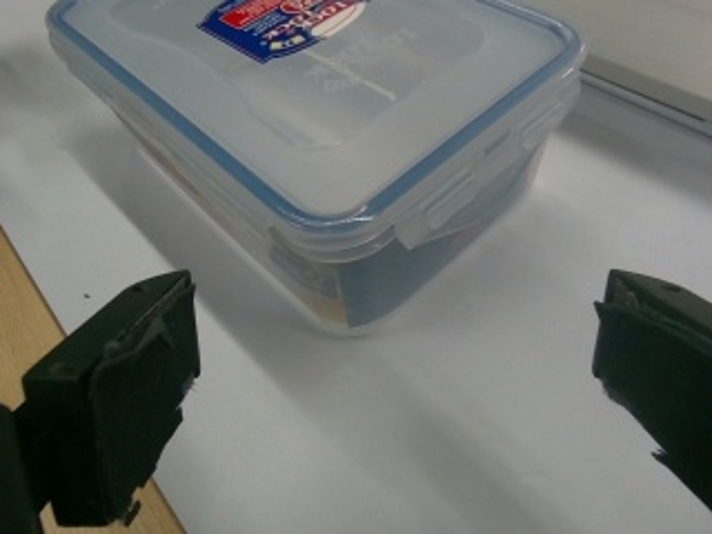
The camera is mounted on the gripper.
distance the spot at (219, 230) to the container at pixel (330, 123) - 9.1 cm
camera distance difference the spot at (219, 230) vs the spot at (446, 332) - 3.9 cm
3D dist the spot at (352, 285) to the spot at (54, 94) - 25.0 cm
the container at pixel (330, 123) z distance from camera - 14.6 cm
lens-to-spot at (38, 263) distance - 21.2 cm
